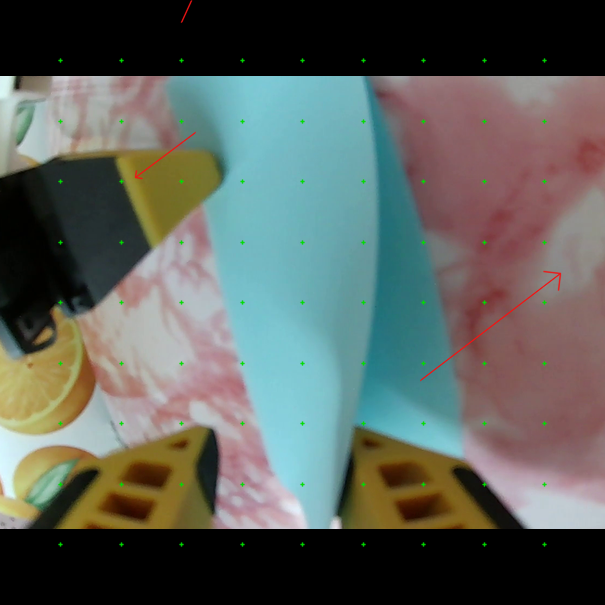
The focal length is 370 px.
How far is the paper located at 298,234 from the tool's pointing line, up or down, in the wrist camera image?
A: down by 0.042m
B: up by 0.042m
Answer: B
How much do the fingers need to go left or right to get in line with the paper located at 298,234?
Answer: right by 0.004m
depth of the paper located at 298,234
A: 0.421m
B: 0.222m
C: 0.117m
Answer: C
